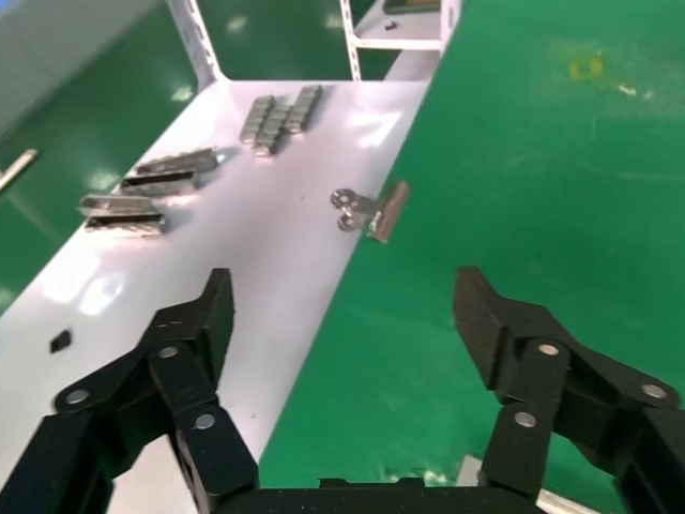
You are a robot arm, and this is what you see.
real distance the point at (359, 308) to the point at (350, 169) (centimeters):
31.0
the point at (396, 122) range from camera (centimeters):
68.0
more distant of the point at (402, 193) / the point at (307, 107):
point at (307, 107)
sensor-to-point at (359, 308) distance (centimeters):
36.5
estimated depth of the point at (580, 132) (centimeters):
44.6
the point at (684, 55) vs the point at (350, 169) nearer camera:
point at (684, 55)
direct distance the point at (580, 132)–the point at (307, 107) (centimeters):
41.1
